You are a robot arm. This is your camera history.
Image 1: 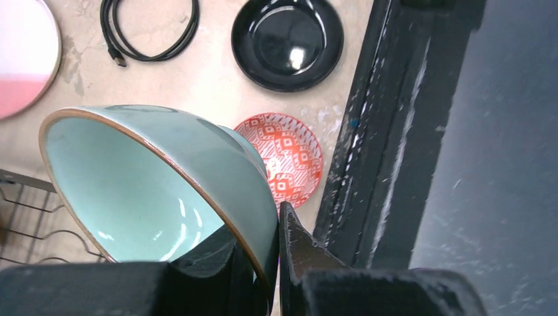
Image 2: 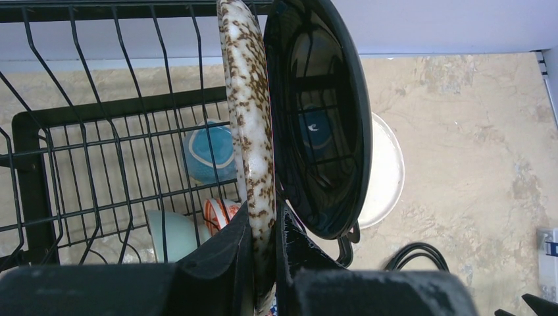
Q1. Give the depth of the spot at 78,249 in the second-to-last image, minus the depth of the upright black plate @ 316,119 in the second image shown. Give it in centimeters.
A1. 21.7 cm

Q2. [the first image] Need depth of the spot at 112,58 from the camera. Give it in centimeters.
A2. roughly 40.0 cm

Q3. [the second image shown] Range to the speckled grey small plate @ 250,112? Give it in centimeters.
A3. roughly 11.0 cm

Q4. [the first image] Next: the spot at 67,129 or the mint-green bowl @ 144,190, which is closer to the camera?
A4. the spot at 67,129

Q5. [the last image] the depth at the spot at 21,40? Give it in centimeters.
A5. roughly 34.1 cm

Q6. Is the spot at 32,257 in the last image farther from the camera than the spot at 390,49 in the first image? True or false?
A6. false

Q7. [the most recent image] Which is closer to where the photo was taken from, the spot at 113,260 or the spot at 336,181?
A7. the spot at 336,181

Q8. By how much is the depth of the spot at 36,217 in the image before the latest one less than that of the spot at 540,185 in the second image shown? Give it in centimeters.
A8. 21.8 cm

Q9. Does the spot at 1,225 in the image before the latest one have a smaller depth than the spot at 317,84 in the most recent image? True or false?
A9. false

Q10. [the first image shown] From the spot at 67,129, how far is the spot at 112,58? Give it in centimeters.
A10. roughly 34.3 cm

